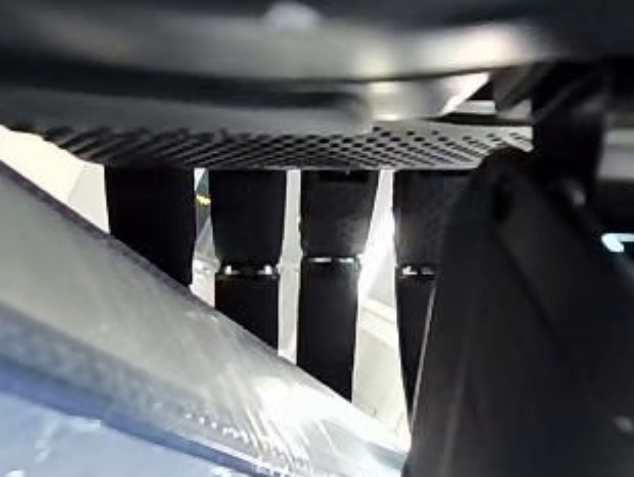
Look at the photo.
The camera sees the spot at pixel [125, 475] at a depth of 2.4 in.
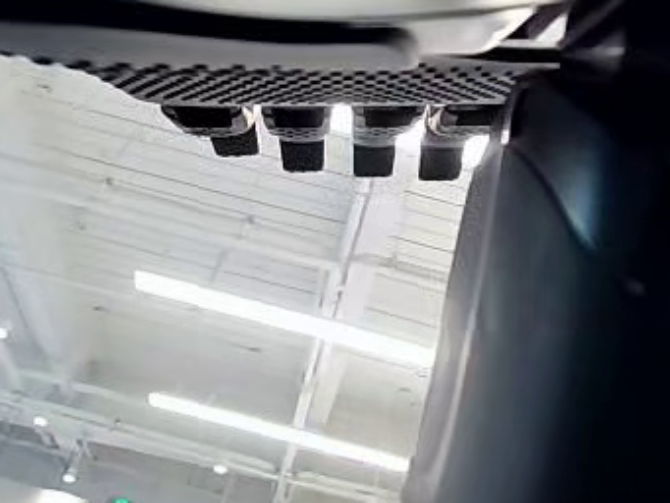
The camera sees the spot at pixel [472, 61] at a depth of 2.6 in.
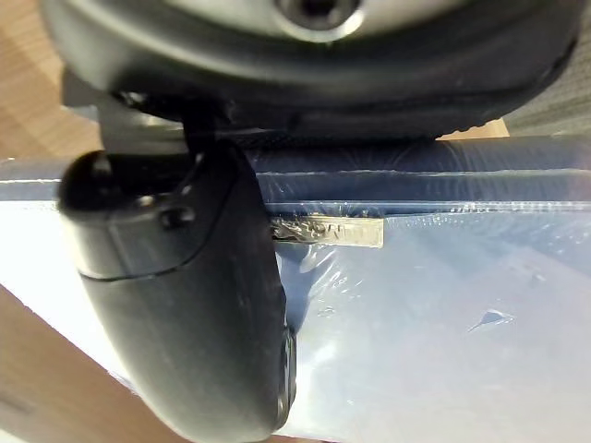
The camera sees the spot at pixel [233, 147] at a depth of 2.4 in.
